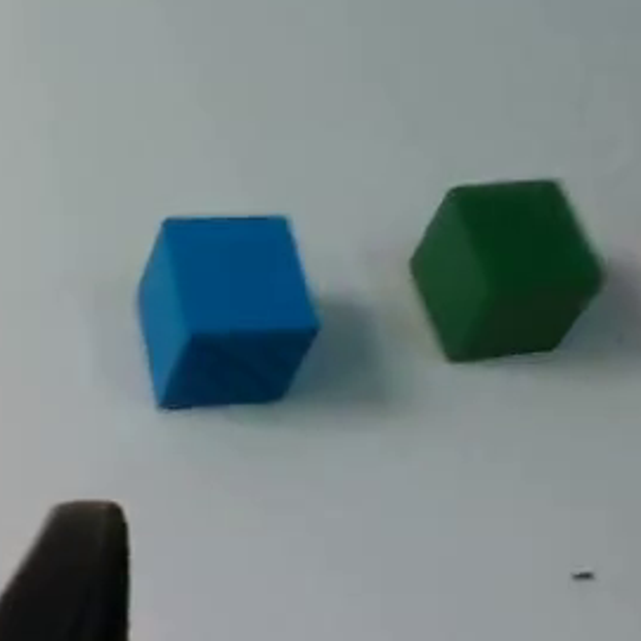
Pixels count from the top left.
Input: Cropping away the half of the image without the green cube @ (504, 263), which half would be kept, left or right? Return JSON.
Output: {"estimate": "right"}
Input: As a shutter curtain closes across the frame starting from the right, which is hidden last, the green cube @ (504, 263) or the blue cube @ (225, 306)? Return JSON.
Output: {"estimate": "the blue cube"}
